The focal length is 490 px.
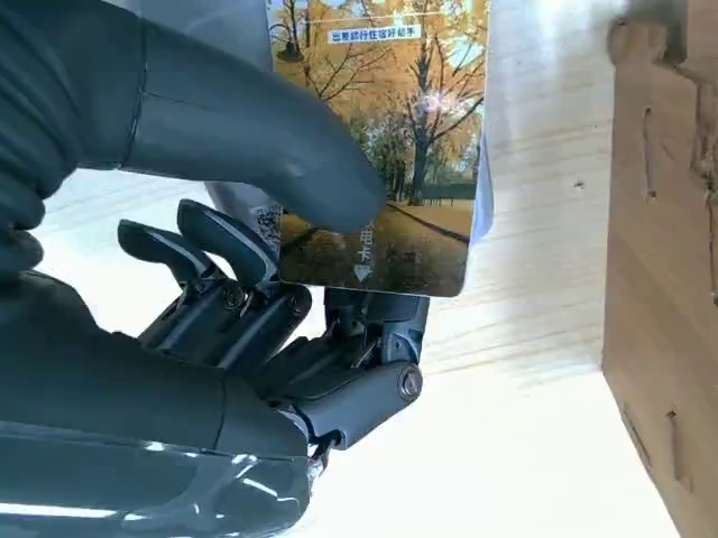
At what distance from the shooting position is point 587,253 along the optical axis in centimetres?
19.6

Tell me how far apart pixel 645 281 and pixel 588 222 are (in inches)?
1.31

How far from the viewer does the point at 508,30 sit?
152mm

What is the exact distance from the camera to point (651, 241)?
0.156 meters

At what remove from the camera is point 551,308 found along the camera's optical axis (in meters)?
0.213

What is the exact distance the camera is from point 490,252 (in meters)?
0.199

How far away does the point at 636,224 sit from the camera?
16.5 cm

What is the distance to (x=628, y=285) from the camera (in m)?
0.181

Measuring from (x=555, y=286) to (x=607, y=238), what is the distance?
2.9cm

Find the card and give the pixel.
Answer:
(385, 145)

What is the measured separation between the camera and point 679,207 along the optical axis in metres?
0.135

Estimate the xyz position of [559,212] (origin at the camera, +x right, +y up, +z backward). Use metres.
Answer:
(0.078, 0.022, -0.186)

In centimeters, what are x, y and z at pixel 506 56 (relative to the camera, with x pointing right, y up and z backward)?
(4.8, 6.9, -15.7)
